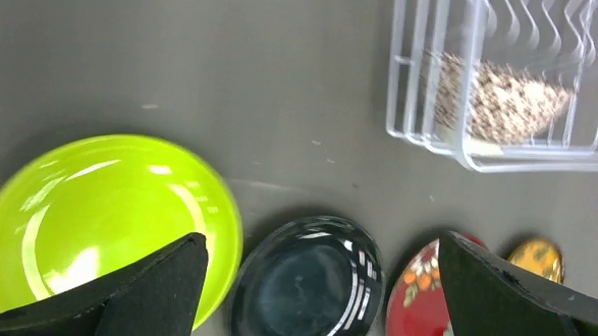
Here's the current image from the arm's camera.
I need to know whether the lime green plate seen at [101, 202] is less than 10 centimetres from the hand's fingertips. True or false? false
I need to know whether the dish rack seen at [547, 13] is less than 30 centimetres from the hand's fingertips. True or false? false
I need to know whether the black plate seen at [307, 295] is less than 40 centimetres from the hand's fingertips. True or false? true
